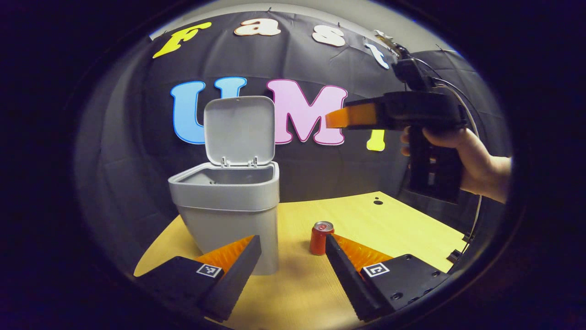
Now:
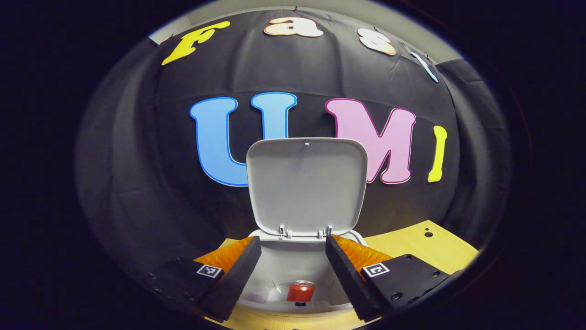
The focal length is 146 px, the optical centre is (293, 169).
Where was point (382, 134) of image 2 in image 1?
[312, 104]
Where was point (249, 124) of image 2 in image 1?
[212, 99]
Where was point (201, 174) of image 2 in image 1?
[174, 140]
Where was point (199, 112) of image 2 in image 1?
[177, 92]
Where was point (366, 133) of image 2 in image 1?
[298, 103]
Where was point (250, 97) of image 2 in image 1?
[214, 81]
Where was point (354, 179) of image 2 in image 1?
[268, 122]
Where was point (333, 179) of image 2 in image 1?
[254, 122]
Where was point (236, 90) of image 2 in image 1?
[205, 76]
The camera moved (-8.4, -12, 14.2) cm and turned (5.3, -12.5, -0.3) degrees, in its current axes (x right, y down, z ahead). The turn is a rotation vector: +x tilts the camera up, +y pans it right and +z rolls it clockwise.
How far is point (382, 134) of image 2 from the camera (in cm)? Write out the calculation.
Same point in image 1: (312, 104)
Lens distortion: too large to triangulate
Depth ≈ 40.0 cm
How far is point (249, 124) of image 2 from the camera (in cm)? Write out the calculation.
Same point in image 1: (212, 99)
Lens distortion: too large to triangulate
Depth ≈ 38.6 cm
